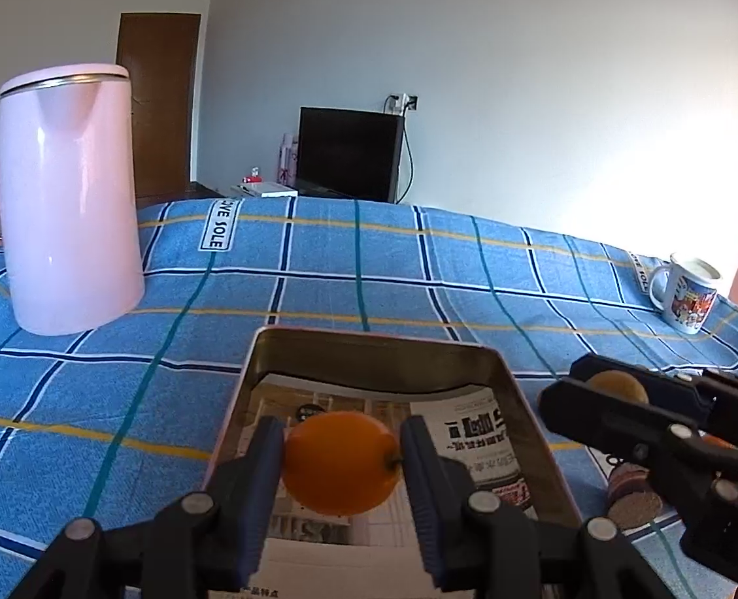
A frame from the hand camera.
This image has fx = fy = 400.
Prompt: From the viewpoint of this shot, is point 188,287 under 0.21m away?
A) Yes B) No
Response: B

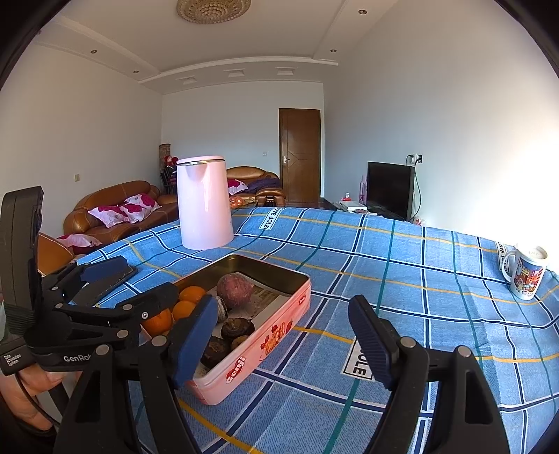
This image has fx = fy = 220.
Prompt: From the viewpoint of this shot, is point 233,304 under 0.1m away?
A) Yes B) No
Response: B

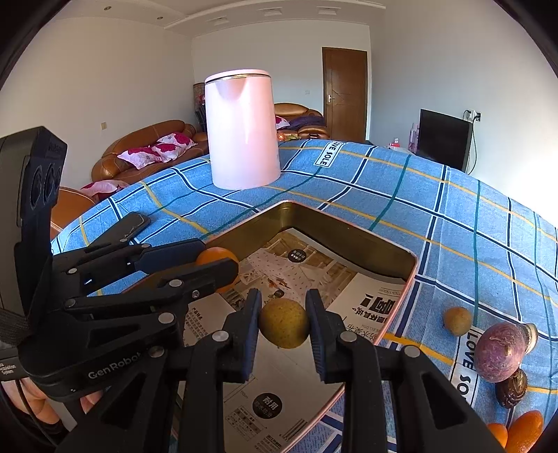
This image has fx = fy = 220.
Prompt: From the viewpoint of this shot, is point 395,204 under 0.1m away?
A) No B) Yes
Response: A

